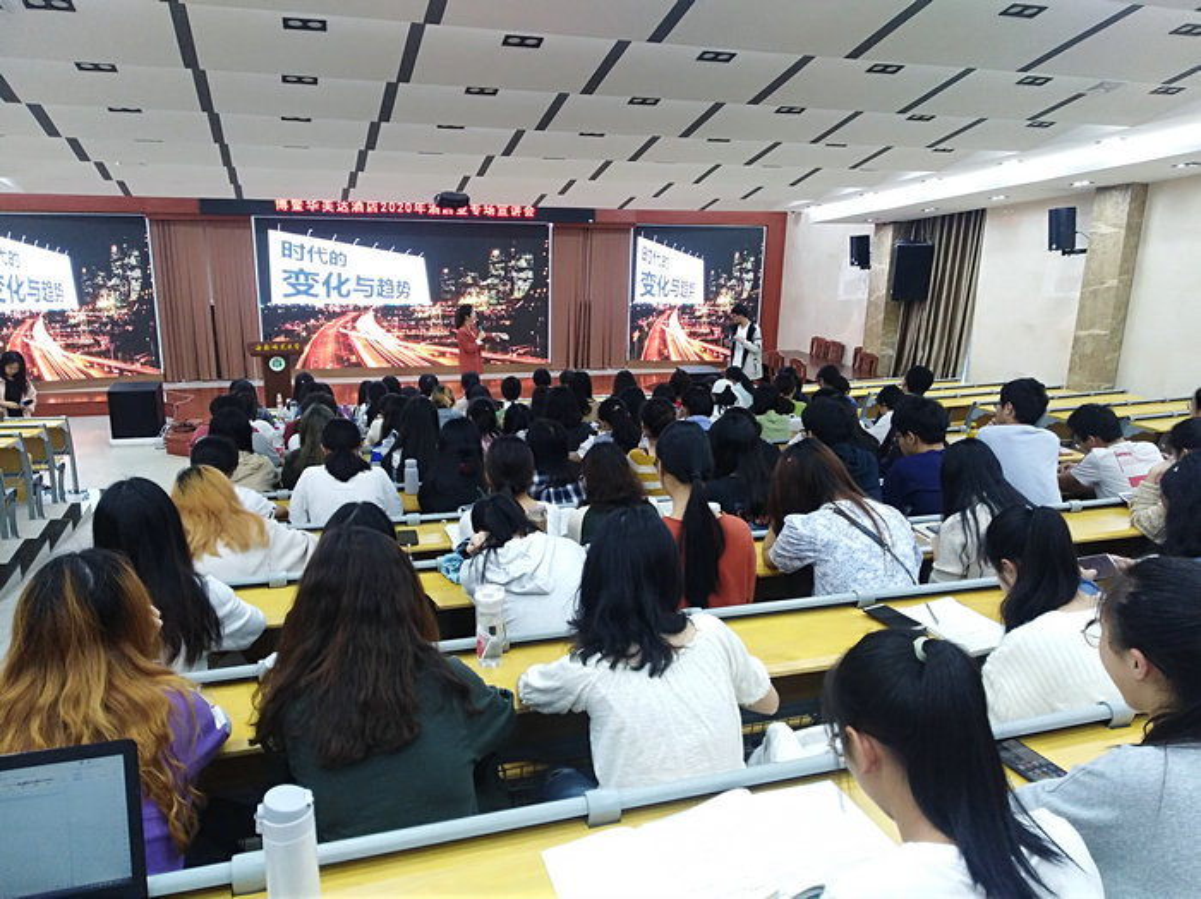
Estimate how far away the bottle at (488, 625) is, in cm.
214.6
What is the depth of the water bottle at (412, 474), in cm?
447.4
